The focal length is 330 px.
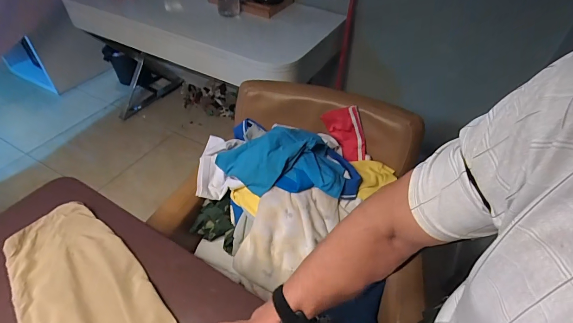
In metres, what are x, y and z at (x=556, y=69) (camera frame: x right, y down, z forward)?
(0.191, -0.065, 0.231)

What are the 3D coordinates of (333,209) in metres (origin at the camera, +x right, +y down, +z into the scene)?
(0.122, 0.125, 0.845)

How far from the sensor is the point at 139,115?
2.24 metres

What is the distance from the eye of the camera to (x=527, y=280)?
9.38 inches

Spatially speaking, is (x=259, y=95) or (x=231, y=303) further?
(x=259, y=95)

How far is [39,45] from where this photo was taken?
216.3cm

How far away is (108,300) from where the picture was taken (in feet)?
1.86

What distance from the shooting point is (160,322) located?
0.54 metres

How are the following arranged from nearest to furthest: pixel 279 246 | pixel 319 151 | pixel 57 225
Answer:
pixel 57 225
pixel 279 246
pixel 319 151

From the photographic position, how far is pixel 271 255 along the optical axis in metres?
0.84

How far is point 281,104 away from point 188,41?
0.58 metres

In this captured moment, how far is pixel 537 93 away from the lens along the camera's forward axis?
23.1 cm

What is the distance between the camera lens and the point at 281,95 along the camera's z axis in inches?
40.62

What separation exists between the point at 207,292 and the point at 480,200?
0.48 m

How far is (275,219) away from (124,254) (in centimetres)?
35.5

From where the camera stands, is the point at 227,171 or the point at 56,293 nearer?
the point at 56,293

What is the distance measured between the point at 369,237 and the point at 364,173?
0.58 metres

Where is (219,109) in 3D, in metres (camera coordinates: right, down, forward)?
(-0.452, -0.354, 2.211)

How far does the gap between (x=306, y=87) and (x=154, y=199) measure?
1116 mm

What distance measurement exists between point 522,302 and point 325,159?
2.321ft

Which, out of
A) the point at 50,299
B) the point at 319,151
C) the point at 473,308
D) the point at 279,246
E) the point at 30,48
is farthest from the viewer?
the point at 30,48

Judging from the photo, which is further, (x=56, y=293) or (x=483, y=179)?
(x=56, y=293)

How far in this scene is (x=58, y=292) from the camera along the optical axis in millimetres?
576
